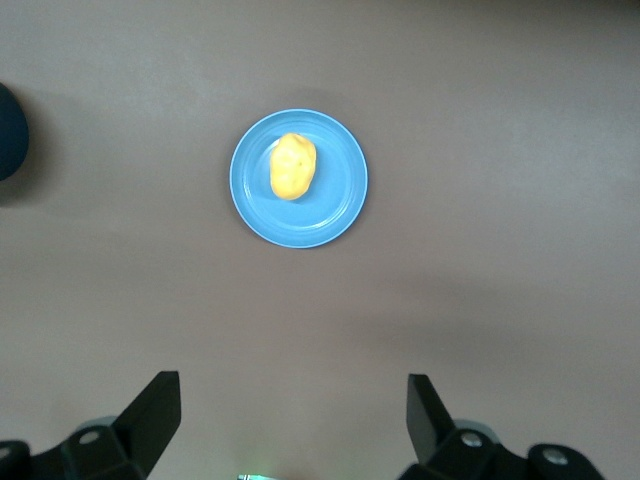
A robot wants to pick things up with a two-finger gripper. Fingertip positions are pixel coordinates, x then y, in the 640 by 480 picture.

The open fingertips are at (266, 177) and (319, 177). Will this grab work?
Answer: Yes

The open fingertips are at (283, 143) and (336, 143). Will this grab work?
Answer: No

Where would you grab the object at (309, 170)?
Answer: [[265, 165], [322, 168]]

